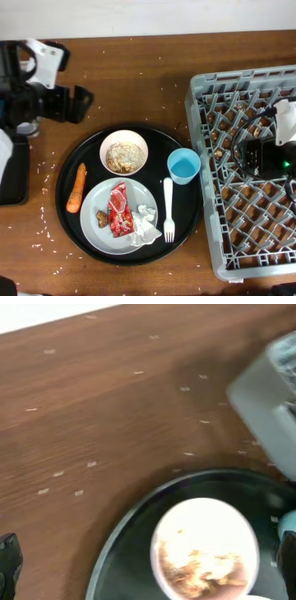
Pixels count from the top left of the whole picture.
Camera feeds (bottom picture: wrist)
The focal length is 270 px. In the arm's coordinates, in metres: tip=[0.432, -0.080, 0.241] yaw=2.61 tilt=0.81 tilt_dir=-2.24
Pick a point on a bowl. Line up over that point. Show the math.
Bowl: pixel (205, 552)
Going straight down, the gripper lands at: (121, 547)
Error right in the picture ~ 0.098 m
Error up in the picture ~ -0.004 m
Picture right, in the arm's axes = (cos(yaw), sin(yaw)) = (cos(2.61), sin(2.61)) = (-0.862, 0.507)
Picture up, in the arm's axes = (-sin(yaw), cos(yaw)) = (-0.507, -0.862)
Move = error right * picture right + error up * picture up = 0.098 * (-0.862, 0.507) + (-0.004) * (-0.507, -0.862) = (-0.082, 0.053) m
New position = tip + move = (0.432, -0.080) + (-0.082, 0.053) = (0.350, -0.027) m
Distance to move = sqrt((-0.082)**2 + 0.053**2) = 0.098 m
Lined up before moving (within 0.02 m)? 0.098 >= 0.02, so no
